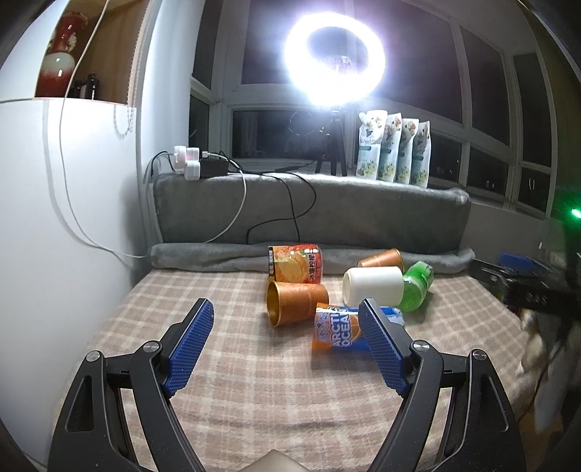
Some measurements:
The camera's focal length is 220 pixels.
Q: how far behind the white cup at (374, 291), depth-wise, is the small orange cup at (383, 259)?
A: 7.4 cm
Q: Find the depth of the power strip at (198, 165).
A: 43.5 cm
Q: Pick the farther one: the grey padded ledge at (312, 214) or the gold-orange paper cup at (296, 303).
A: The grey padded ledge
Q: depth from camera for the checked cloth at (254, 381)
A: 23.3 cm
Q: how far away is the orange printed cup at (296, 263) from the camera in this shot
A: 39.1 cm
